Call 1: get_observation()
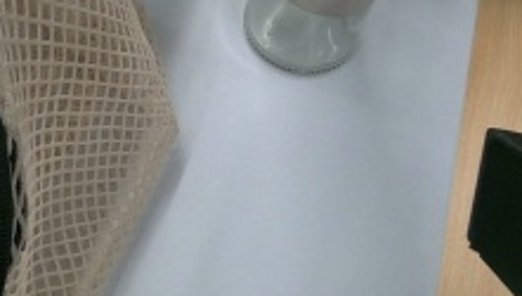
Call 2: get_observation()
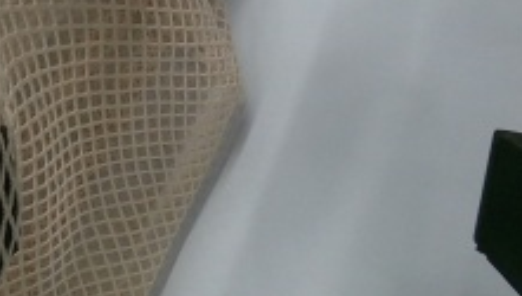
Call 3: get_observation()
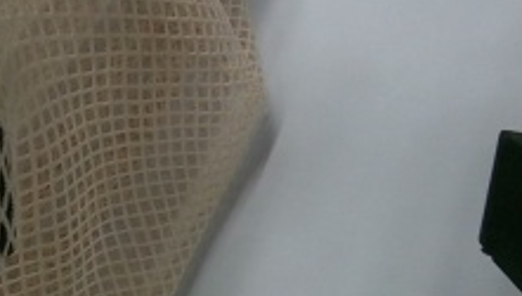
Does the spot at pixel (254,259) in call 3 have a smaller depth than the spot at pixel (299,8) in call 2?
yes

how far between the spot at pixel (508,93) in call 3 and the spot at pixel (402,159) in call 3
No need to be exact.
around 5cm

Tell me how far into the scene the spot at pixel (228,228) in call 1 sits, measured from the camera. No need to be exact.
around 24cm

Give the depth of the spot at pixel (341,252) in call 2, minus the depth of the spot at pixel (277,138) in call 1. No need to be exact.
-4cm

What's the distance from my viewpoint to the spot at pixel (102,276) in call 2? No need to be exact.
around 21cm

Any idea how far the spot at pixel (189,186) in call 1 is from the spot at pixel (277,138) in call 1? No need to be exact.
around 5cm

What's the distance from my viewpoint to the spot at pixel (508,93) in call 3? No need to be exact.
around 23cm

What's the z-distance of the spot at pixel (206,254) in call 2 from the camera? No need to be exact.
around 22cm

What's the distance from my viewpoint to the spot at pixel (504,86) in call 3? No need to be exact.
around 23cm

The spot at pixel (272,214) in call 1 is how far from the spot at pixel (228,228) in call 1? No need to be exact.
around 2cm

